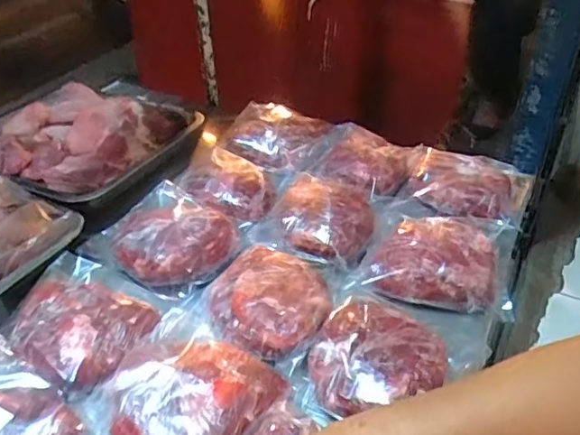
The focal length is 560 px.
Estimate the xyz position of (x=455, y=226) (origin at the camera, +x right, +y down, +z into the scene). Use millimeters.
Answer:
(183, 10, 609)

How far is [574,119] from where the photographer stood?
1542mm

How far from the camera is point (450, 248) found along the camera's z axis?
1.866 ft

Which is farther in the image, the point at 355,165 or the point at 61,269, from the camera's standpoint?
the point at 355,165

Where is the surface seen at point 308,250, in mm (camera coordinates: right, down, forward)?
(21, 36, 608)

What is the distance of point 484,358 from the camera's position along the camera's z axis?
20.22 inches

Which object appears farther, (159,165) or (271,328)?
(159,165)

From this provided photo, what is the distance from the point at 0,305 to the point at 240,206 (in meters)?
0.270

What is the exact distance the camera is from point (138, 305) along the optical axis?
1.766 feet

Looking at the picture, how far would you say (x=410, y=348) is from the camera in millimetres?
482

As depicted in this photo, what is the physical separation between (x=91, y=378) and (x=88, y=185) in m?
0.306

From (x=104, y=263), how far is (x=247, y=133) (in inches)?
11.55

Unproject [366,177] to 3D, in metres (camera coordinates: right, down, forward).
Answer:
(0.099, -0.052, 0.711)

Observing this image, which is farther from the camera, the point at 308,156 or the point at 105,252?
the point at 308,156

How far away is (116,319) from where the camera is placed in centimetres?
52.2

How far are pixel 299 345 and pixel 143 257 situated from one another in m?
0.203

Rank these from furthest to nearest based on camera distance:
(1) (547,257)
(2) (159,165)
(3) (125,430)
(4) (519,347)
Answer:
1. (1) (547,257)
2. (4) (519,347)
3. (2) (159,165)
4. (3) (125,430)

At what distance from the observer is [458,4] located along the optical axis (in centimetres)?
119.2

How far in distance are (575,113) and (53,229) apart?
141.9 cm

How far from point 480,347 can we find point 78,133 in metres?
0.600

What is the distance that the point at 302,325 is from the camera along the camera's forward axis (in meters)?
0.501

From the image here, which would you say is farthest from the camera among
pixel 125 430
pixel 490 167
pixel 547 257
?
pixel 547 257

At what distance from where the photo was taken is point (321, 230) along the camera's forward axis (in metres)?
0.608
